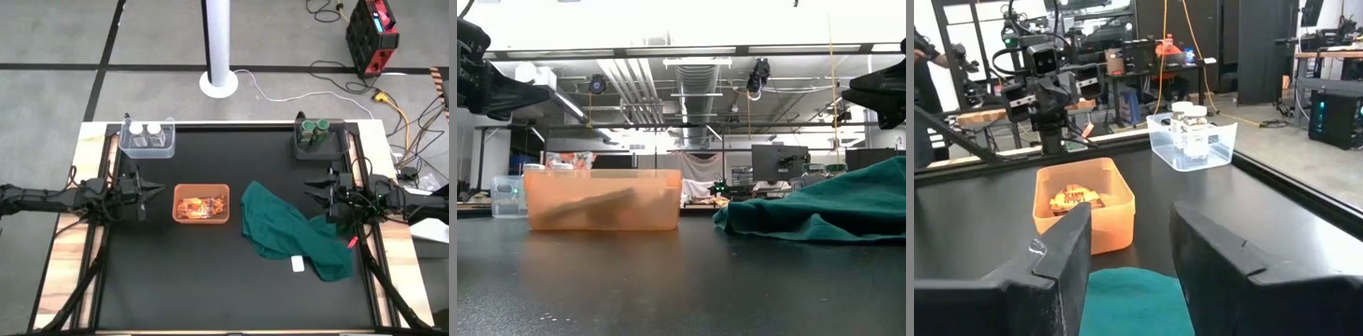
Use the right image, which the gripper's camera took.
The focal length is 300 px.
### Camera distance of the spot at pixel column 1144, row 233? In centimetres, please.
About 42.3 centimetres

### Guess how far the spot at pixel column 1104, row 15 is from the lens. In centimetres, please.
About 426.3 centimetres

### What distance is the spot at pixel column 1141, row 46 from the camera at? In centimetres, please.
About 395.1 centimetres

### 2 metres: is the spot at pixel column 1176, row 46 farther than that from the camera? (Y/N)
Y

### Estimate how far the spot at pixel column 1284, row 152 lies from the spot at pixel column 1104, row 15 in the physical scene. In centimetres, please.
About 301.0 centimetres

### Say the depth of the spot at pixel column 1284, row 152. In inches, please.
About 121.7 inches

